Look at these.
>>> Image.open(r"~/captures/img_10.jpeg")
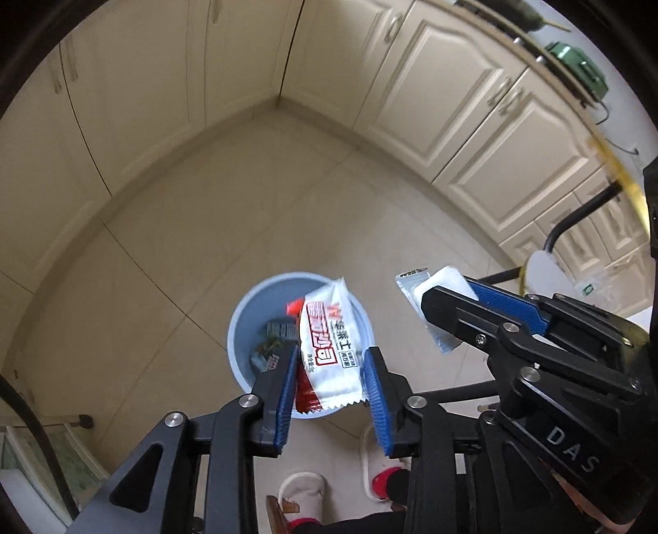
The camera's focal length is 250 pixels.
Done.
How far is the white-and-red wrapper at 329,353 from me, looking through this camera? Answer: About 12.0cm
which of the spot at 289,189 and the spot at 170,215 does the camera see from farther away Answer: The spot at 289,189
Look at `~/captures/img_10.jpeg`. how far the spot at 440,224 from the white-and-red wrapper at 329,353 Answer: About 114.2cm
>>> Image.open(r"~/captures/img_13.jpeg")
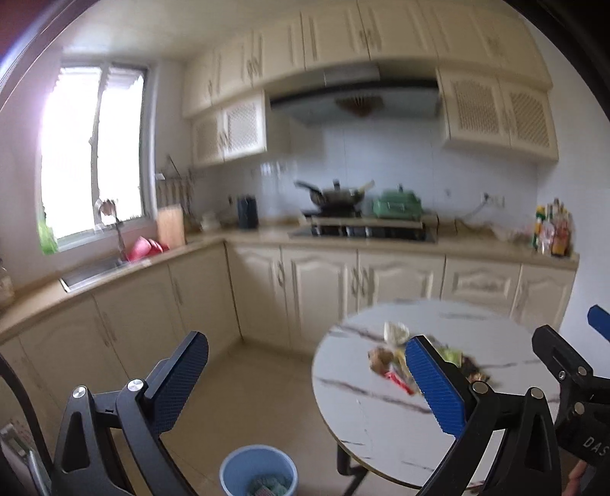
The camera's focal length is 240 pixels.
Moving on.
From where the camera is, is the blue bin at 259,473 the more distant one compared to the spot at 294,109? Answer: No
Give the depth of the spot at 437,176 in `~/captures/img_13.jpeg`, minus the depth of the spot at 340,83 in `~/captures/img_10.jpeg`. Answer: 48.4cm
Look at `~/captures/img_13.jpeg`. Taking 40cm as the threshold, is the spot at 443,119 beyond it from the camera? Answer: Yes
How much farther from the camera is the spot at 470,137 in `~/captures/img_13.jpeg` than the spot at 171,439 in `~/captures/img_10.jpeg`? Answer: 91.8cm
